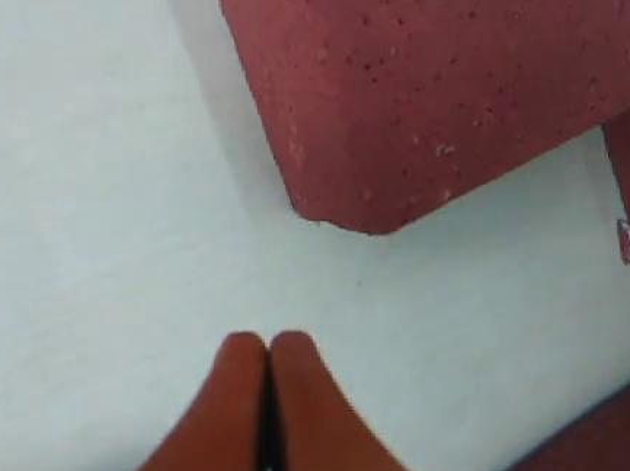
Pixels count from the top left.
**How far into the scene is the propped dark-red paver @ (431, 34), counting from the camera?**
0.172 m

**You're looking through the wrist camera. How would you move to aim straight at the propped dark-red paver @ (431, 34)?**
0.039 m to the right, 0.048 m up

